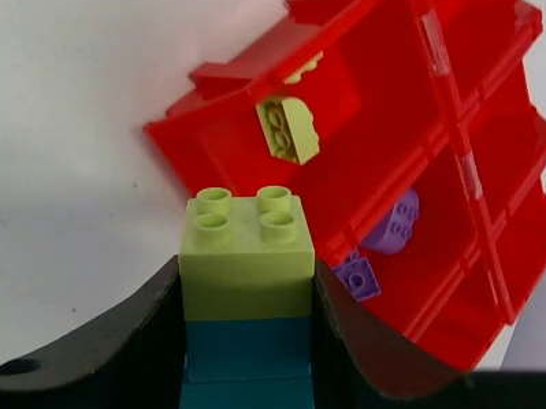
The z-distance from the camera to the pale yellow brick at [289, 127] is 35 centimetres.
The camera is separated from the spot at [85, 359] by 8 centimetres.
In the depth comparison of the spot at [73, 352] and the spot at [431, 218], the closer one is the spot at [73, 352].
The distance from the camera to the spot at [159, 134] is 29 centimetres.
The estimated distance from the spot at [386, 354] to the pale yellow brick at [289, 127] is 27 centimetres.
